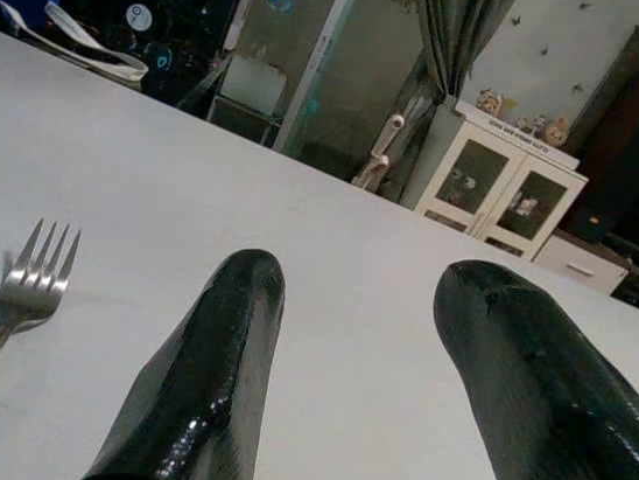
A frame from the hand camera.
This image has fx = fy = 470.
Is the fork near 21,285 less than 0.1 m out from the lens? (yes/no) no
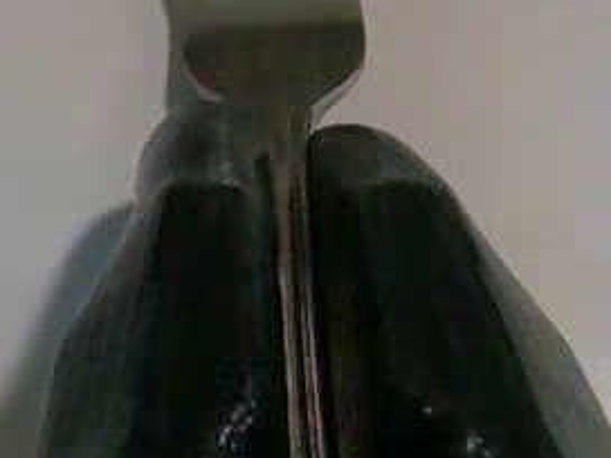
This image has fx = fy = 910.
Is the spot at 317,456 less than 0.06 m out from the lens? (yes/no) no
